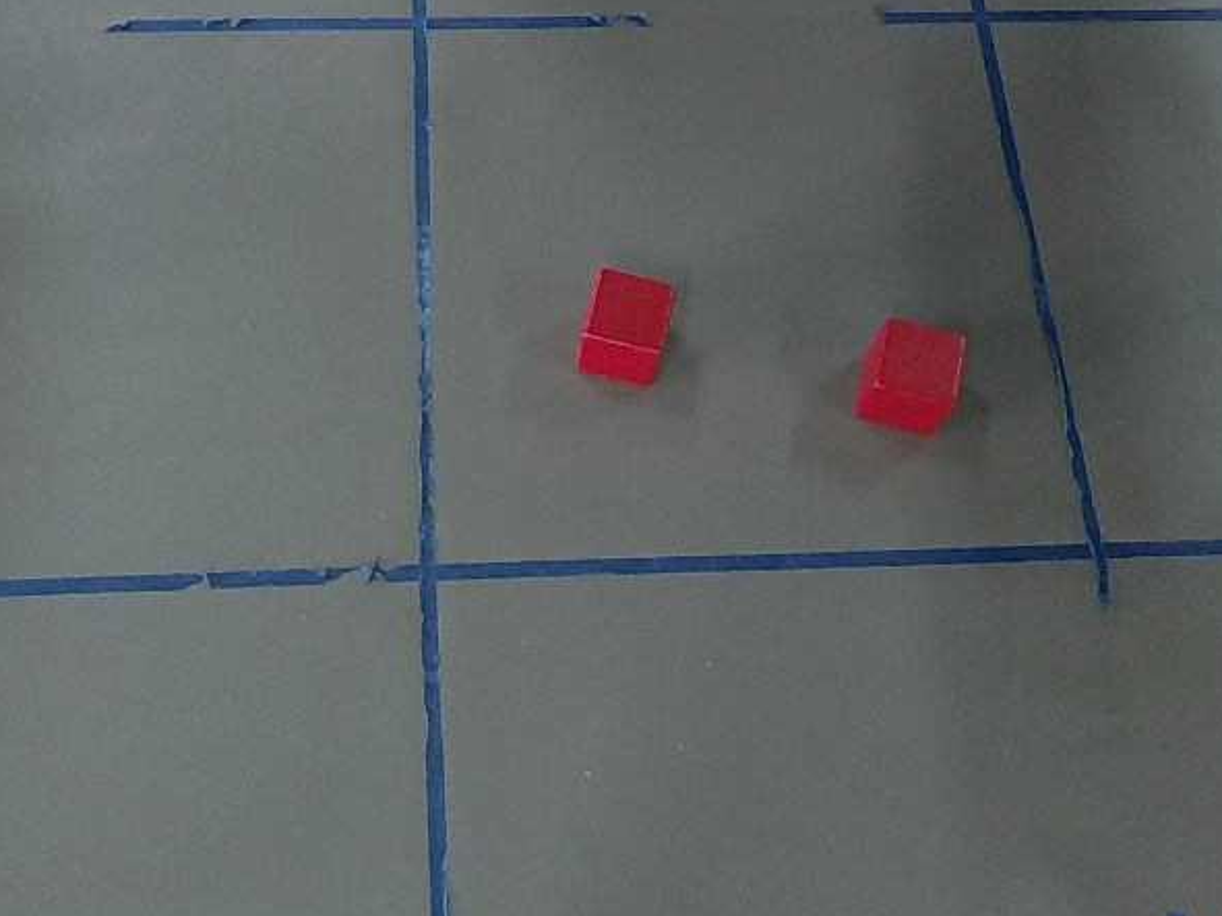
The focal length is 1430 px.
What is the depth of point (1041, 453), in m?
0.883
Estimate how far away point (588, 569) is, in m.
0.842
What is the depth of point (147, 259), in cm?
91.5
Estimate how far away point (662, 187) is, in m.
0.954
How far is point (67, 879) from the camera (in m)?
0.759
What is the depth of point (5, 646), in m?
0.809
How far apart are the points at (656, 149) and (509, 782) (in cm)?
43.1
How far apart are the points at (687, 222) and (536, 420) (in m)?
0.175
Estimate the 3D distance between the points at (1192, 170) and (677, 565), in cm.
46.4
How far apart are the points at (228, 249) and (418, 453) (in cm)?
18.8
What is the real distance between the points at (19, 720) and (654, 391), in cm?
41.5
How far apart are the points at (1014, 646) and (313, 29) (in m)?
0.611
